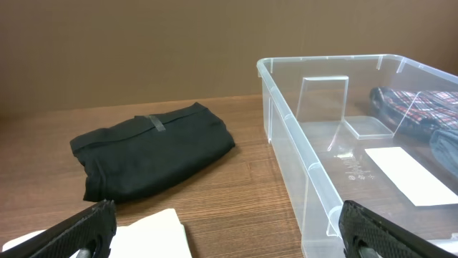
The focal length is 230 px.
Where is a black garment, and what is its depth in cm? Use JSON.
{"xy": [139, 158], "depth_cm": 34.4}
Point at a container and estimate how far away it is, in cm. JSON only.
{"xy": [346, 101], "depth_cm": 48.3}
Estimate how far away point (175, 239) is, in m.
0.24
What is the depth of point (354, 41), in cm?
58.9
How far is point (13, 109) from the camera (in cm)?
57.6
